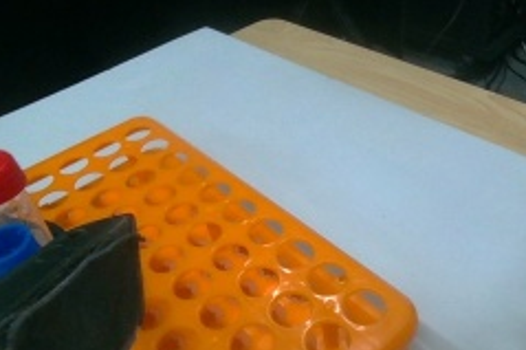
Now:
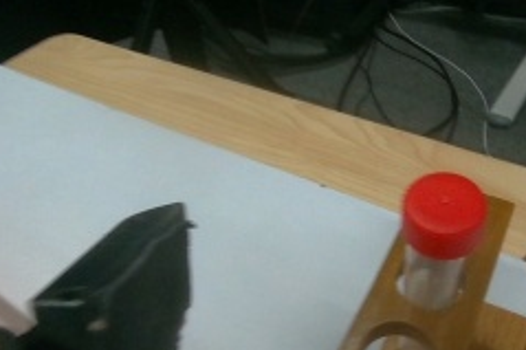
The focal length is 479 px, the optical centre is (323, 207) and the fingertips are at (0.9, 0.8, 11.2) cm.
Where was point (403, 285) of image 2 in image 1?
out of view
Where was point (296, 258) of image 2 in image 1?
[514, 212]
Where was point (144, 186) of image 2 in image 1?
[368, 139]
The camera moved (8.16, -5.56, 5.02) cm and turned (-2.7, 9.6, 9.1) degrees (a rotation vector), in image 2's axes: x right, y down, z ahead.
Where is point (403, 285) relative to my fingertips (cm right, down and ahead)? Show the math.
Match in image 1: out of view, so can't triangulate
Estimated depth ≈ 15.3 cm
Right of the camera = (x − centre x) × depth / focal length = (403 − 323) × 15.3 / 479 = 2.6 cm
Down from the camera = (y − centre y) × depth / focal length = (285 − 207) × 15.3 / 479 = 2.5 cm
Offset = (right, down, depth) − fingertips = (2.6, 2.5, 15.3) − (0.9, 0.8, 11.2) = (1.7, 1.7, 4.1) cm
Would the fingertips close on that exact spot? no
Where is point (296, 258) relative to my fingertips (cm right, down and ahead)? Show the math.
Match in image 1: (514, 212)
Lens distortion: small
Corrected for the turn = (514, 212) rotated by (2.7, -9.6, -9.1) degrees = (423, 167)
Parallax in x = 423 − 296 = 127 px
Pixels from centre = 423 − 323 = 100 px
Depth = (focal length × move right − pixels from centre × move ahead) / parallax = (479 × 8.16 − 100 × 5.02) / 127 = (3908.64 − 502) / 127 = 3406.64 / 127 = 26.8 cm
Right of the camera = (x − centre x) × depth / focal length = (296 − 323) × 26.8 / 479 = -1.5 cm
Down from the camera = (y − centre y) × depth / focal length = (258 − 207) × 26.8 / 479 = 2.9 cm
Offset = (right, down, depth) − fingertips = (-1.5, 2.9, 26.8) − (0.9, 0.8, 11.2) = (-2.4, 2.1, 15.6) cm
Would the fingertips close on that exact spot? no
